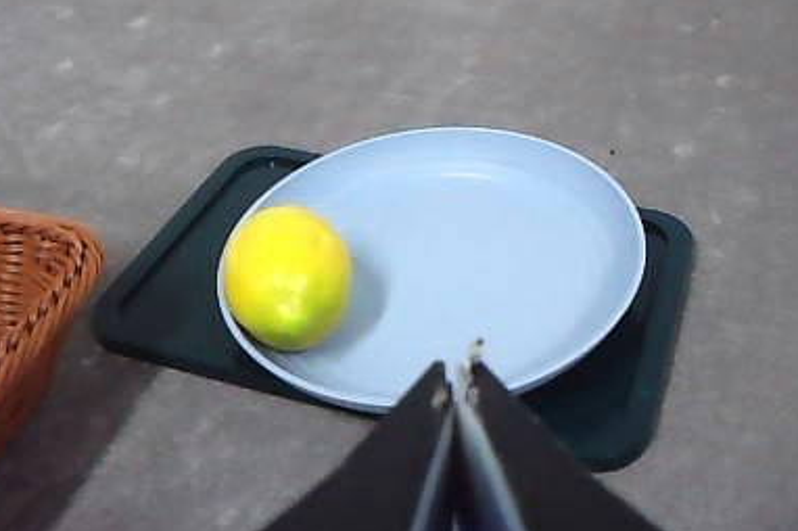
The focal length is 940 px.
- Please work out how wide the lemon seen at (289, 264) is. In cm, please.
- about 6.1 cm
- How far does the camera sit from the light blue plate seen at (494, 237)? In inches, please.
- about 18.7 in
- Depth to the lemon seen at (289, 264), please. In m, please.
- about 0.396 m
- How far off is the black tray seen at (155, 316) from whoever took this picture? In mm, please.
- about 451 mm
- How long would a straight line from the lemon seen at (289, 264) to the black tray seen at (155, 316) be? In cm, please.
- about 9.6 cm
